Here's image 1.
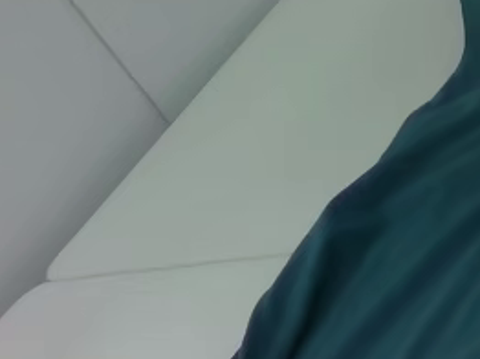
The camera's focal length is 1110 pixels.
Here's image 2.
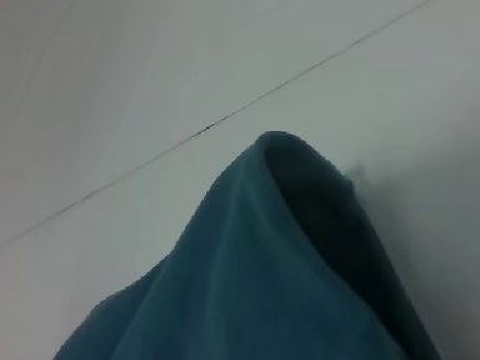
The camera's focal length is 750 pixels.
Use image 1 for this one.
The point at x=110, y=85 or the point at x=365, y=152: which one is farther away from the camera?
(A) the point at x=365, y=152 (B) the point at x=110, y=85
B
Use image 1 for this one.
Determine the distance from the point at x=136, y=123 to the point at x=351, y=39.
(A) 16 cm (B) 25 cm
B
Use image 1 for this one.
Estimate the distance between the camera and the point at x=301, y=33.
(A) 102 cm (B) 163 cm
A
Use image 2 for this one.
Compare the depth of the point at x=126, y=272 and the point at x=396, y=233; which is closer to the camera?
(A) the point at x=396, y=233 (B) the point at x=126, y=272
A
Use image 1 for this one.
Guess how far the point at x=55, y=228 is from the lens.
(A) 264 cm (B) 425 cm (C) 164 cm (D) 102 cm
D
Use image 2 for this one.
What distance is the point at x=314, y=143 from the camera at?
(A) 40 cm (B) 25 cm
A
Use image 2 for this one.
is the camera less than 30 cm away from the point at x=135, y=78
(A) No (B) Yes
A
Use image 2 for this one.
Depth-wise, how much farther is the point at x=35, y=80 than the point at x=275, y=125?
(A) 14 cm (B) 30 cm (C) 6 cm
B
